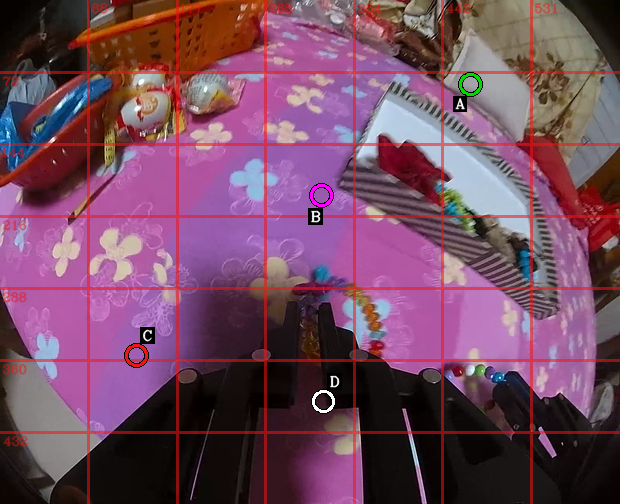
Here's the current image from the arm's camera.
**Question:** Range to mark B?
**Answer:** About 18.8 cm

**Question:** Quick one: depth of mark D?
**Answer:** About 12.6 cm

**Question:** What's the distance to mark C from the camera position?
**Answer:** About 11.0 cm

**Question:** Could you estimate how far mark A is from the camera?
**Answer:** About 54.1 cm

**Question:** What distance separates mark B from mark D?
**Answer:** About 15.0 cm

